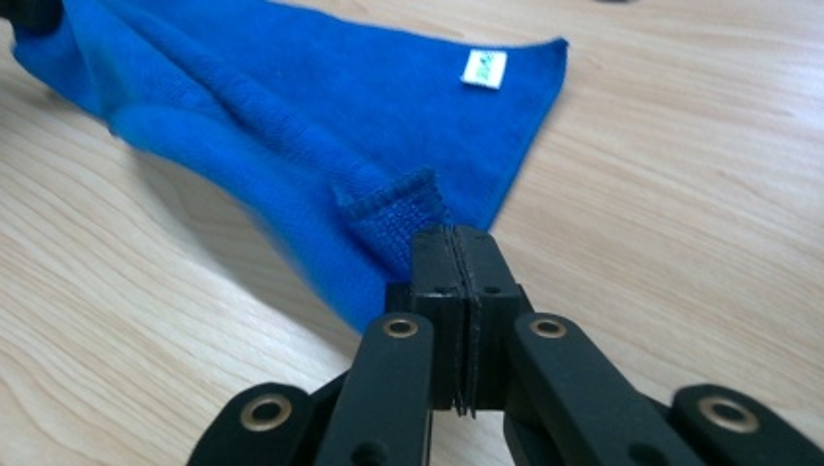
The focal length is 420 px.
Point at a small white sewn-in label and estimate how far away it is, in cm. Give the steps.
Pixel: (484, 70)
Opposite edges: (466, 63), (504, 71)
Size in the image = √((504 - 466)² + (71 - 63)²) = 39 px
Actual size ≈ 2.2 cm
Distance from the camera = focal length · actual size / size in the image = 420 · 2.2 / 39 = 23.7 cm
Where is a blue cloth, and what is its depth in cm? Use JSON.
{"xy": [315, 109], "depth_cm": 22.3}
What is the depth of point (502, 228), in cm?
17.4
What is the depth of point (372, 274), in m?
0.147
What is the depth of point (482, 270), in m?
0.087
